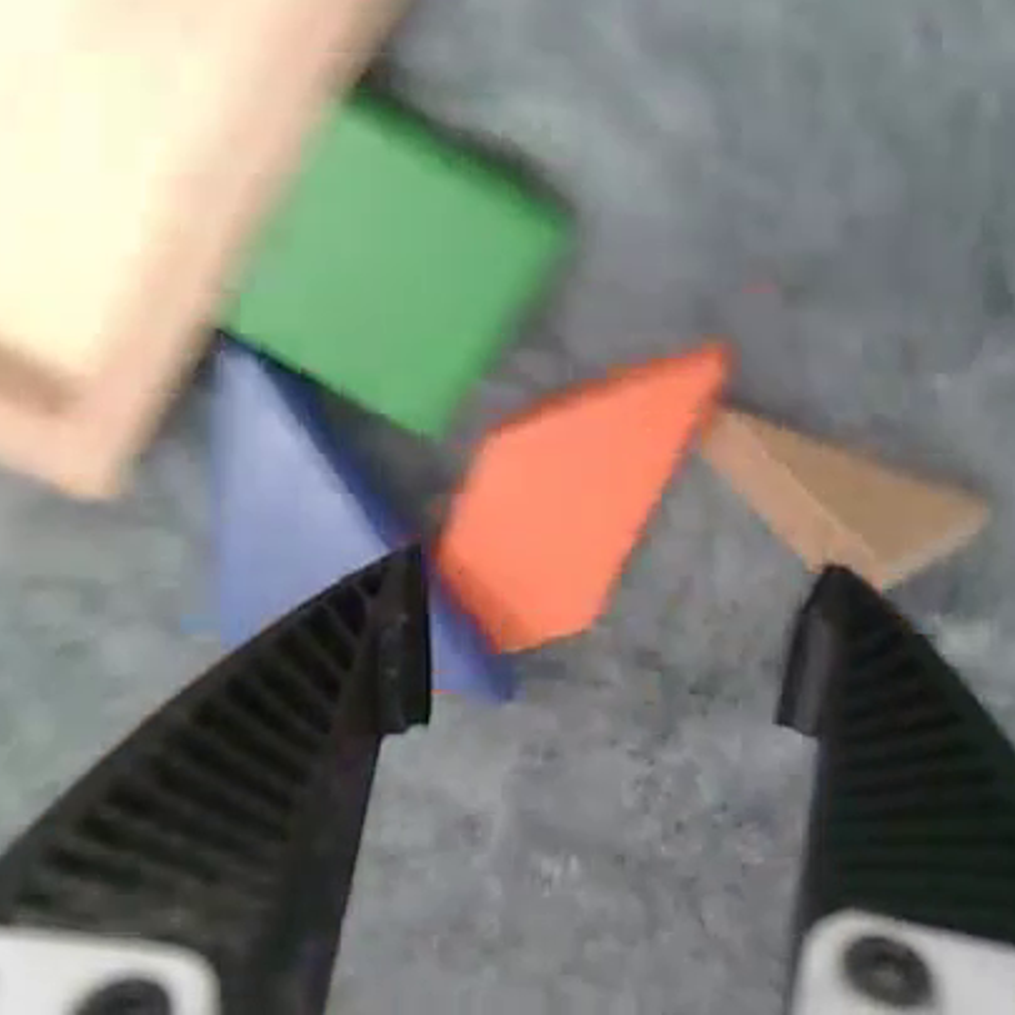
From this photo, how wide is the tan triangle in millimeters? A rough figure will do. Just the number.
19
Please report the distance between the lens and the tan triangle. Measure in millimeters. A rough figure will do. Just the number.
160
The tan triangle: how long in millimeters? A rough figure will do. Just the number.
36
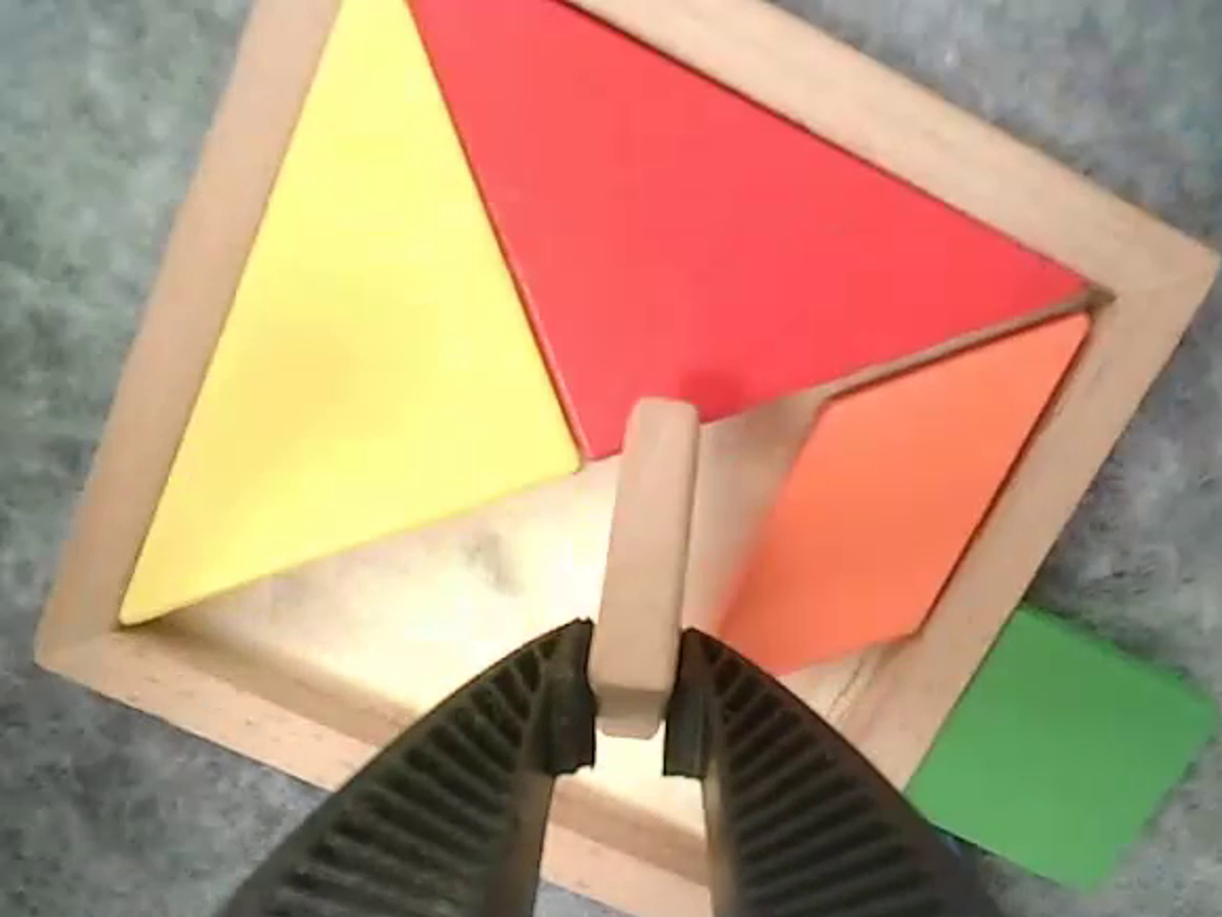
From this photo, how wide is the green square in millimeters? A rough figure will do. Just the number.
33
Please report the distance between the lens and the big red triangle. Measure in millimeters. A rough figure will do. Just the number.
120
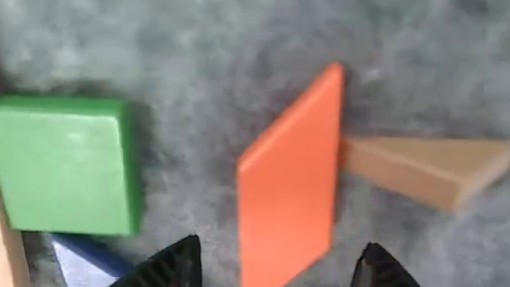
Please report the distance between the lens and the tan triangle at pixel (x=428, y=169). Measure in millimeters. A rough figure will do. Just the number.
102
